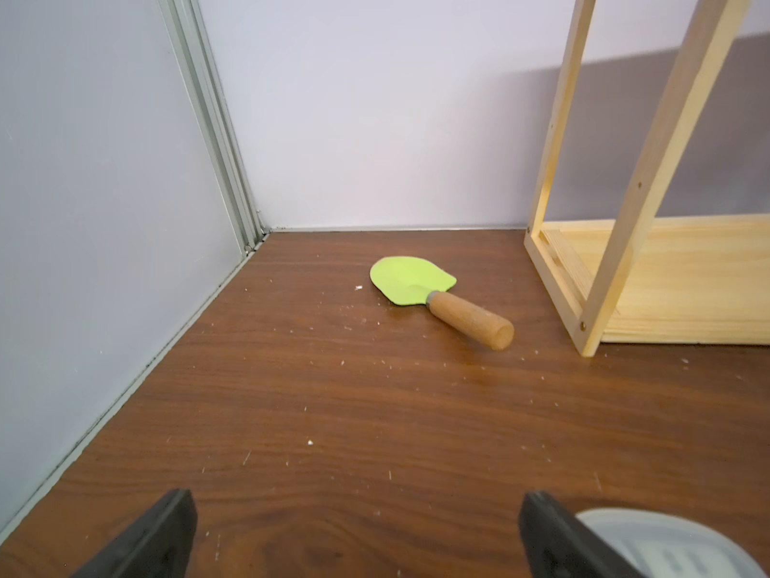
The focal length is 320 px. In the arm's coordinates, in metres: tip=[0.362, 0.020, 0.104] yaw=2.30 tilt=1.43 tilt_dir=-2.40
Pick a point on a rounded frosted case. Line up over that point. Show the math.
Rounded frosted case: pixel (676, 545)
Spot straight below the gripper: below the image
Offset right in the image ≈ 0.139 m
Offset up in the image ≈ 0.013 m
Image right, in the arm's axes = (cos(yaw), sin(yaw)) = (cos(2.30), sin(2.30)) = (-0.666, 0.746)
Image up, in the arm's axes = (-sin(yaw), cos(yaw)) = (-0.746, -0.666)
Move = offset right × image right + offset up × image up = 0.139 × (-0.666, 0.746) + 0.013 × (-0.746, -0.666) = (-0.102, 0.095) m
Goal = tip + move = (0.362, 0.020) + (-0.102, 0.095) = (0.260, 0.115) m
Distance to move = √((-0.102)² + 0.095²) = 0.139 m
Lined up already (within 0.02 m)? 0.139 ≥ 0.02, so no
